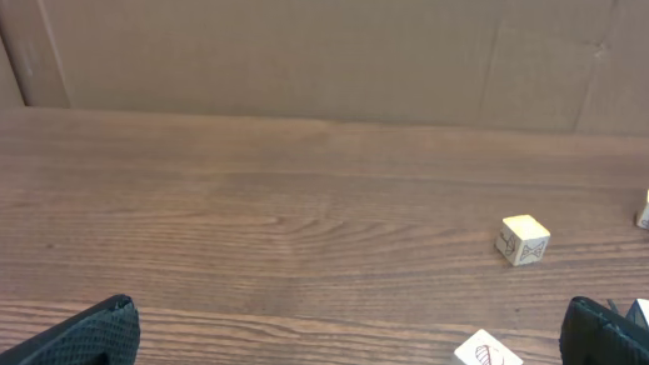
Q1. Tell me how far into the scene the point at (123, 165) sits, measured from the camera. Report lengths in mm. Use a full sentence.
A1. Seen from the camera, the point at (123, 165) lies at a depth of 501 mm.

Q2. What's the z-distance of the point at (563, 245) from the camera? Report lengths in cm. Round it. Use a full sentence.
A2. In this image, the depth of the point at (563, 245) is roughly 37 cm.

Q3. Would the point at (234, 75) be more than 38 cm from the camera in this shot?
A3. yes

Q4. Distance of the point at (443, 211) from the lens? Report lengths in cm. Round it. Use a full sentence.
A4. The point at (443, 211) lies at roughly 41 cm from the camera.

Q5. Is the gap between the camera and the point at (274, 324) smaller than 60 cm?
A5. yes

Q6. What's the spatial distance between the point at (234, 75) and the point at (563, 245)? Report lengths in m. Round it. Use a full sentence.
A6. The distance from the point at (234, 75) to the point at (563, 245) is 0.48 m.

